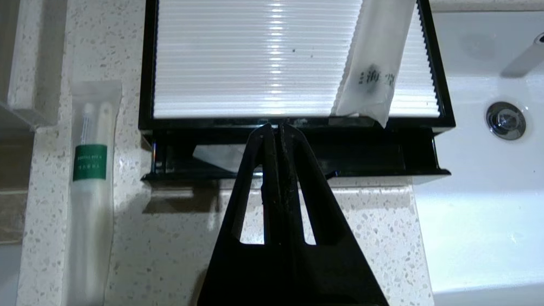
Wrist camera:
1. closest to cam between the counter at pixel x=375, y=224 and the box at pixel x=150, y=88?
Should be the box.
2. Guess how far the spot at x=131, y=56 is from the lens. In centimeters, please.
30.5 cm or so.
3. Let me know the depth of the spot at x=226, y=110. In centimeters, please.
The camera is 23.2 cm from the spot at x=226, y=110.
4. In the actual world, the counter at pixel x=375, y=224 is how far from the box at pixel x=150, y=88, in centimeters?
Looks like 20.5 cm.
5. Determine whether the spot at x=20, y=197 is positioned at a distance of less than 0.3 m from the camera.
No
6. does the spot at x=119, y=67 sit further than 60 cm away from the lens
No
